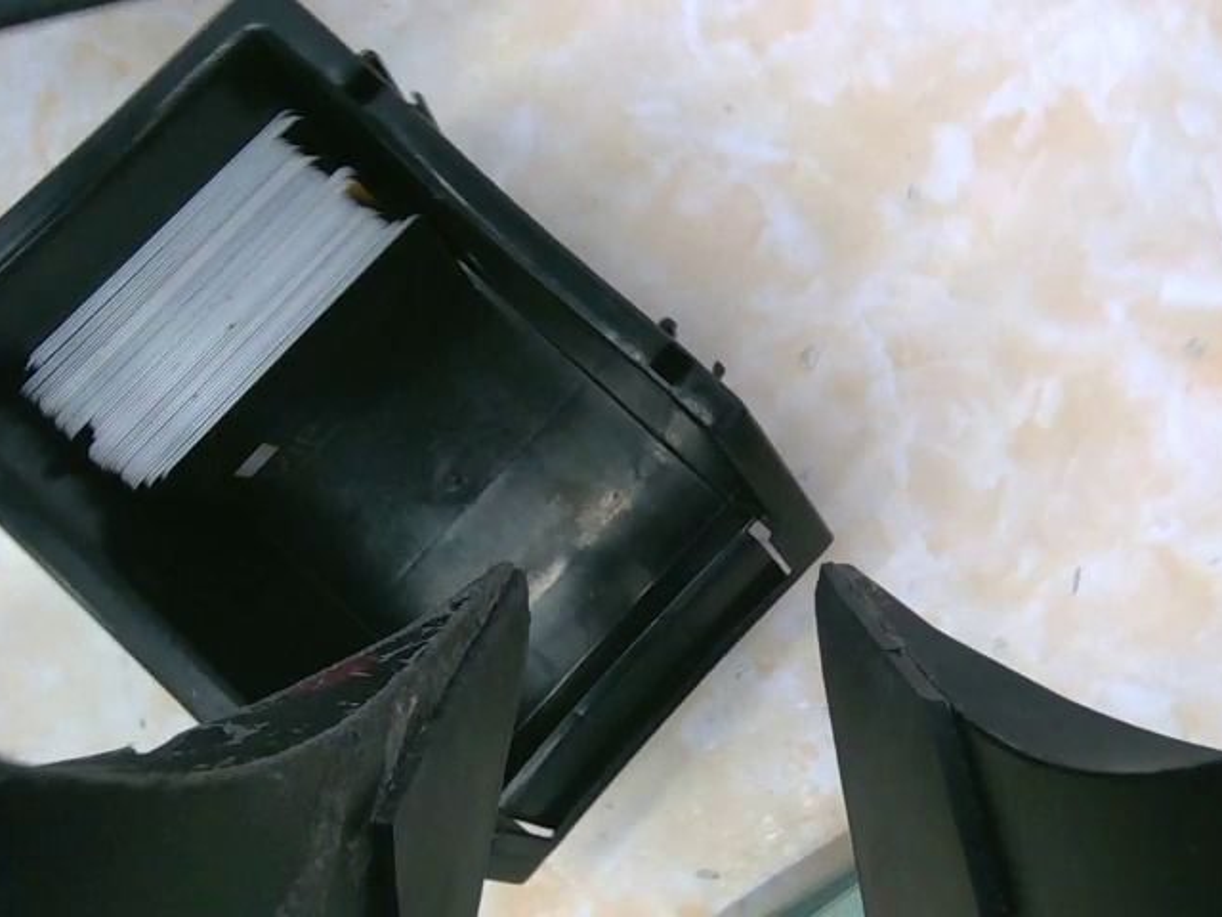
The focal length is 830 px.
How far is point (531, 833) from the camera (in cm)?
19.7
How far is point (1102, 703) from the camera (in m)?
0.24
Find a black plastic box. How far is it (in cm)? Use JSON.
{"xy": [491, 419], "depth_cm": 24.5}
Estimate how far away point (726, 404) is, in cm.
17.0
